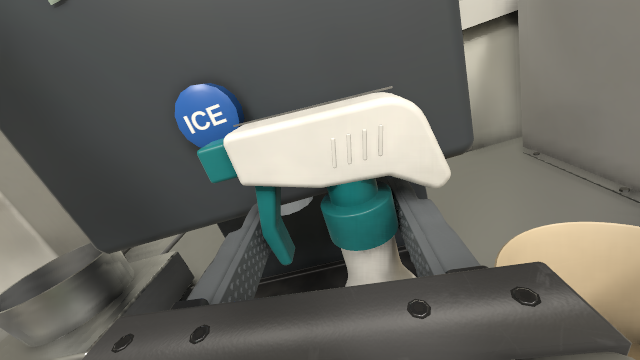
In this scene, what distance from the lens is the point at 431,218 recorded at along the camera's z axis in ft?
0.330

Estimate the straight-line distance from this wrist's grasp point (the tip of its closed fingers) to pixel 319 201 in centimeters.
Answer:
21.7

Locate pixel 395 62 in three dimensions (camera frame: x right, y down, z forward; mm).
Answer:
(44, -69, 148)

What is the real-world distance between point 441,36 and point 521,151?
1.782 ft

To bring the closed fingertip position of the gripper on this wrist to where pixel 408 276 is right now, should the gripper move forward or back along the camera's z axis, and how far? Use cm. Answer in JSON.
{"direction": "back", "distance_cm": 2.2}

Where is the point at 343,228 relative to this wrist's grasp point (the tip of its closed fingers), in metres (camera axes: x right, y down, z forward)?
(0.004, 0.006, -0.045)

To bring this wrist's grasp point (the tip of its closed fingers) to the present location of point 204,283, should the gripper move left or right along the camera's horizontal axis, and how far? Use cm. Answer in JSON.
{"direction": "left", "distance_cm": 4.9}

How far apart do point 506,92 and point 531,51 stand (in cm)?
12.5

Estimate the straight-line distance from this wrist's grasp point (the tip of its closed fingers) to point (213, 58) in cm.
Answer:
11.2

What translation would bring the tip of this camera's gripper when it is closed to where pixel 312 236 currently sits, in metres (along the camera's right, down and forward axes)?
(-0.017, 0.073, 0.241)

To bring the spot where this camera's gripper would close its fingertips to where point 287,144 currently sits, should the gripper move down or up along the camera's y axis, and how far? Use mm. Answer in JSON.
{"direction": "up", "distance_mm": 28}

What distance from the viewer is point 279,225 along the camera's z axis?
0.124 m

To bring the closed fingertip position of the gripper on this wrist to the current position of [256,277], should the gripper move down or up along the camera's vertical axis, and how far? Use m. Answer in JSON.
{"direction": "down", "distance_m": 0.030}

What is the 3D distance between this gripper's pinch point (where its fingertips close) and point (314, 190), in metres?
0.035

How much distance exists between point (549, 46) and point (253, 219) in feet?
1.831

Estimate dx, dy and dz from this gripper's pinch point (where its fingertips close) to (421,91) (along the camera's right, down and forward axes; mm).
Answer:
(56, -68, 2)

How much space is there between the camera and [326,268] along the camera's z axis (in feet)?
1.348

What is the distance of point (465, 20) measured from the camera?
49.8 centimetres

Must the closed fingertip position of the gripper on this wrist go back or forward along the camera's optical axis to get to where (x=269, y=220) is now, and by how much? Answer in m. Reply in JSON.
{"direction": "back", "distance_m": 0.036}

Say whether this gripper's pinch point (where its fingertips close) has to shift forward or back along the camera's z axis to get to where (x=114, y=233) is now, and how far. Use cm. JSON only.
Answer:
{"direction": "forward", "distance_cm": 5.6}
